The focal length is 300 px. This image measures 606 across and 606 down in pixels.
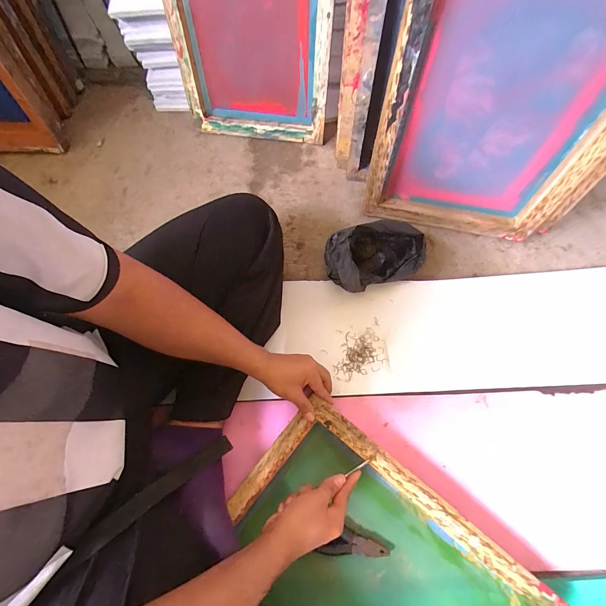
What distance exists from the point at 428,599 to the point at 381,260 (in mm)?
562

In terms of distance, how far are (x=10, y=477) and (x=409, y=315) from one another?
0.604 meters

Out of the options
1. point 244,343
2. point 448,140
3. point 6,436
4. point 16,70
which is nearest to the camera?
point 6,436

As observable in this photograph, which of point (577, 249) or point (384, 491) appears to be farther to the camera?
point (577, 249)

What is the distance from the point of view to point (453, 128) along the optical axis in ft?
1.760

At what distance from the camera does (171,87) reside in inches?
29.87

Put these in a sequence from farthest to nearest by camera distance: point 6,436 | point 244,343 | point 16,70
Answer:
point 16,70 → point 244,343 → point 6,436

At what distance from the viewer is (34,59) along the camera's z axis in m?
0.697

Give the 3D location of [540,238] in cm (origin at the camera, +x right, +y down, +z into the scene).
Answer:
(52.9, -14.3, 65.6)

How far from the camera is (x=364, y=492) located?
505 millimetres

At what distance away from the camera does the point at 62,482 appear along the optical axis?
293 millimetres

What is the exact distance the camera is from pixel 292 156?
77.3 cm

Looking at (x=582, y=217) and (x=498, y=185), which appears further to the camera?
(x=582, y=217)

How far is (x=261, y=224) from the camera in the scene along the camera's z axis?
54.6 cm

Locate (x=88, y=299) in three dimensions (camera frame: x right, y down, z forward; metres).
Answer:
(-0.221, -0.004, 0.305)

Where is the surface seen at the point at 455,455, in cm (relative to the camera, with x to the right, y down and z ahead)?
(26.7, 26.6, 51.6)

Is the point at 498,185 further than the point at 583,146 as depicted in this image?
Yes

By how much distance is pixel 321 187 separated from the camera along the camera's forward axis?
737 mm

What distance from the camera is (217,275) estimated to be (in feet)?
1.806

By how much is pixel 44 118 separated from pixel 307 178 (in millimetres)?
636

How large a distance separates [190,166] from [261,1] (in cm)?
36.8

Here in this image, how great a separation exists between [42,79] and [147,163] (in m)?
0.326

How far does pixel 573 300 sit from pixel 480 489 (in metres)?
0.416
